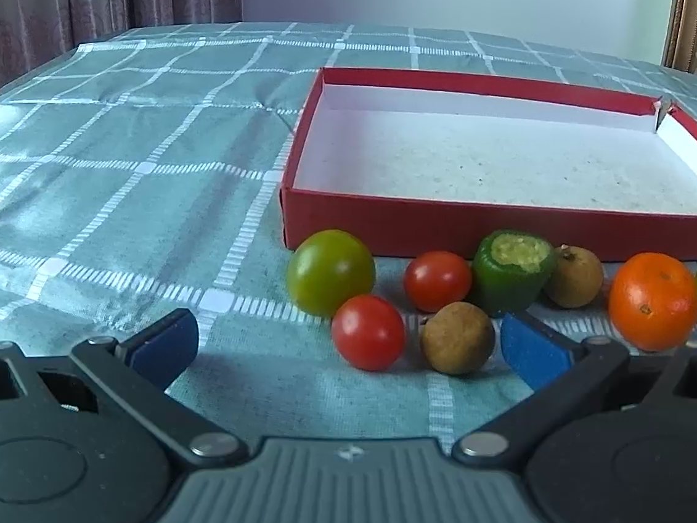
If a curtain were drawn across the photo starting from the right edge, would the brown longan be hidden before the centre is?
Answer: yes
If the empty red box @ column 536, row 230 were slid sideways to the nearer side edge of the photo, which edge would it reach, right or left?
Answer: right
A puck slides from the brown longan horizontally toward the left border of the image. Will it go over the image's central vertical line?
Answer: yes
